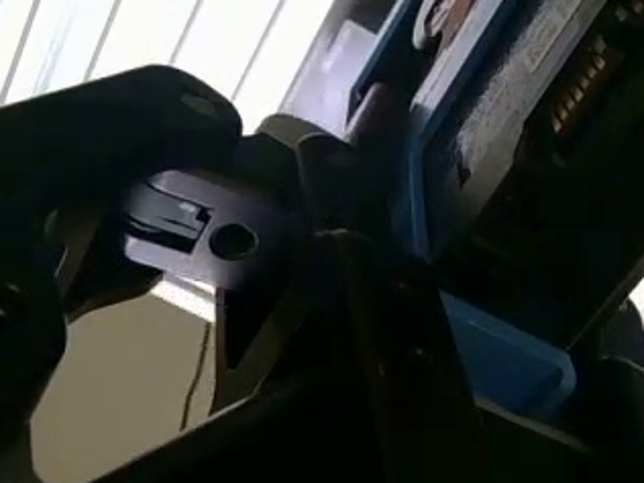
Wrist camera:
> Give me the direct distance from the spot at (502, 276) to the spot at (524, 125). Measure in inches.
0.8
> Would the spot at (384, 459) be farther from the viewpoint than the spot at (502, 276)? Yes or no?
no
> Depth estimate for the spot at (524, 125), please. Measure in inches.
4.1
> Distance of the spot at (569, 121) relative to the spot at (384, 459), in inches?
2.1
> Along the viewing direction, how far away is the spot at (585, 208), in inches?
4.0
